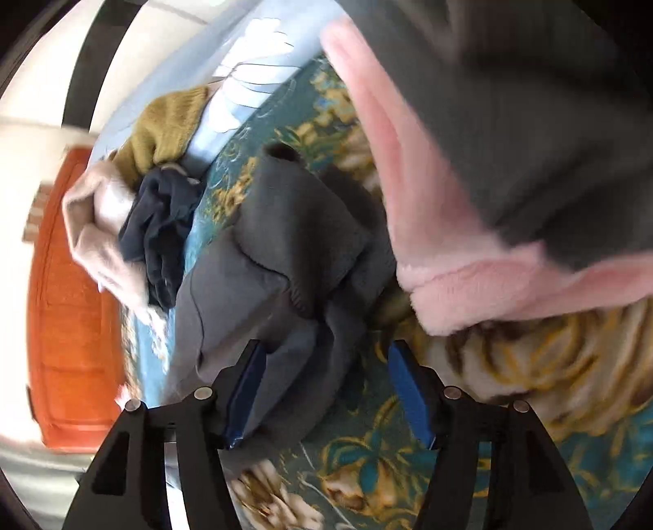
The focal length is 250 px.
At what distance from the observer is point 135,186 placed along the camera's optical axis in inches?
10.95

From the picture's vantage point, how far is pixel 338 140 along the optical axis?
0.161 metres

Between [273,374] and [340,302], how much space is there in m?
0.050

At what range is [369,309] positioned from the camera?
0.130m

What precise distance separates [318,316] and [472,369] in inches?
3.15

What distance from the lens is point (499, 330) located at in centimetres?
9.2

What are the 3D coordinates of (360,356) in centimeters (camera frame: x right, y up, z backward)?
(1.8, -4.4, -13.5)

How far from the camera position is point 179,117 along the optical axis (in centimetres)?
24.3

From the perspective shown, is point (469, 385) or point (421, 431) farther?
point (469, 385)

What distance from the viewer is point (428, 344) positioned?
0.113 m

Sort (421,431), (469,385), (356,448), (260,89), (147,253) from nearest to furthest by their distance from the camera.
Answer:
1. (421,431)
2. (469,385)
3. (356,448)
4. (260,89)
5. (147,253)

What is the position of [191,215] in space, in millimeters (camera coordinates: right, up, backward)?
(-201, 92, -324)

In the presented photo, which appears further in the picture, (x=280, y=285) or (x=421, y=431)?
(x=280, y=285)

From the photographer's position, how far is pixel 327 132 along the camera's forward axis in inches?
6.67

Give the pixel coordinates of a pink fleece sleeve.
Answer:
[441,228]

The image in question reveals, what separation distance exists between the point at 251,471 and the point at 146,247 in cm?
31.8

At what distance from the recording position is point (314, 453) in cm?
14.5

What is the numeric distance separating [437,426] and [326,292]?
8.0 cm

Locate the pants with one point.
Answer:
[285,228]
